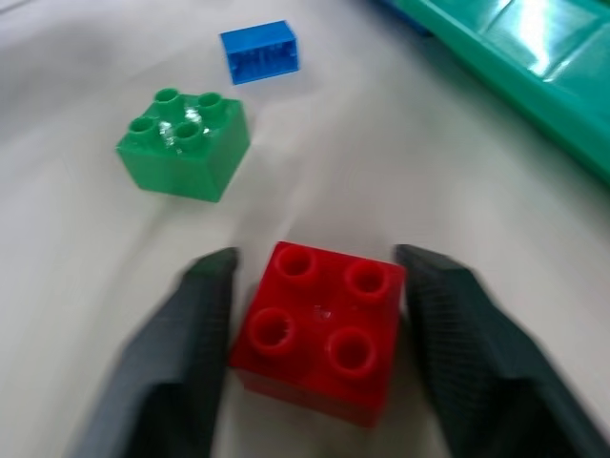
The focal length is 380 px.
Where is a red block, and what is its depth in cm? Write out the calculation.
Pixel: (323, 329)
Endpoints: (302, 406), (336, 253)
Span in the image = sqrt((336 - 302)^2 + (406 - 253)^2) = 157 px
True span ≈ 3.5 cm
Depth = focal length * true span / span in the image = 380 * 3.5 / 157 = 8.5 cm
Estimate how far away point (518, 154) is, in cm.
13.0
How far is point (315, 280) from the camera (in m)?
0.09
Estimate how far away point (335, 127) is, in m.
0.15
